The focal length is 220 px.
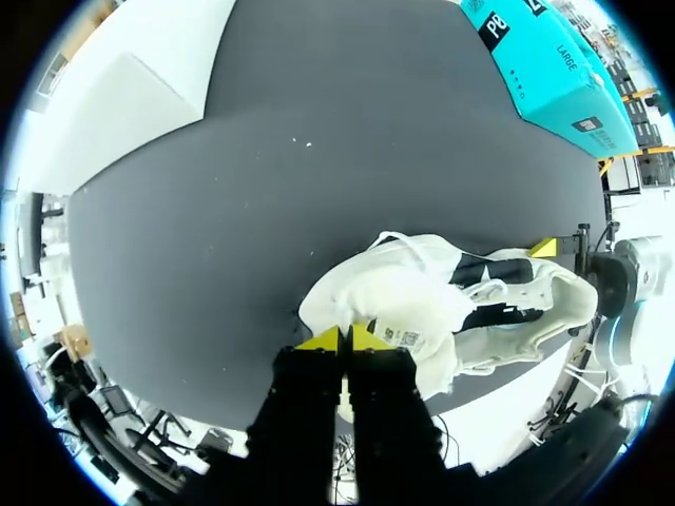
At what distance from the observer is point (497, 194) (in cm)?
20.4

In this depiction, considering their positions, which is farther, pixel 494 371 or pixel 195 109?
pixel 494 371

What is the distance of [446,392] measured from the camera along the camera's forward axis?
22.2 centimetres

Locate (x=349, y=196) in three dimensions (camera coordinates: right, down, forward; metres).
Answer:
(0.007, -0.046, 0.194)

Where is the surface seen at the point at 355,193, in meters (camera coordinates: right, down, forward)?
(0.012, -0.049, 0.194)

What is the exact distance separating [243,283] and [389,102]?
23.1cm

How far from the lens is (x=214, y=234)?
0.618 ft

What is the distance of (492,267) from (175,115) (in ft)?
1.178

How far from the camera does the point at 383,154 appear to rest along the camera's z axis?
0.633 ft

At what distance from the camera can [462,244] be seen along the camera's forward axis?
20.5cm

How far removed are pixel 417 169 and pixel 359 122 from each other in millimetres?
72

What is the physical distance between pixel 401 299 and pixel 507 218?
0.189 m

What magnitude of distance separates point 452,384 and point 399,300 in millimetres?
201

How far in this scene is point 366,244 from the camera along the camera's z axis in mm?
198

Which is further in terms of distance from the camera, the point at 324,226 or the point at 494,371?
the point at 494,371

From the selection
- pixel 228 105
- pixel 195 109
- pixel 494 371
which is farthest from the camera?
pixel 494 371

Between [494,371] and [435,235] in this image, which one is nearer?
[435,235]

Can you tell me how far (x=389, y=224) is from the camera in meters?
0.198

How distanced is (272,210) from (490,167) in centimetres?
24.0

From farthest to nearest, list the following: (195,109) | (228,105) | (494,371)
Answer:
1. (494,371)
2. (228,105)
3. (195,109)

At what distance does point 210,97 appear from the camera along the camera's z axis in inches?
6.84

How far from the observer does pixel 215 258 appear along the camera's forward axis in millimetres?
190

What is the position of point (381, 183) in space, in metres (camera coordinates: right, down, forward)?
(0.036, -0.059, 0.195)
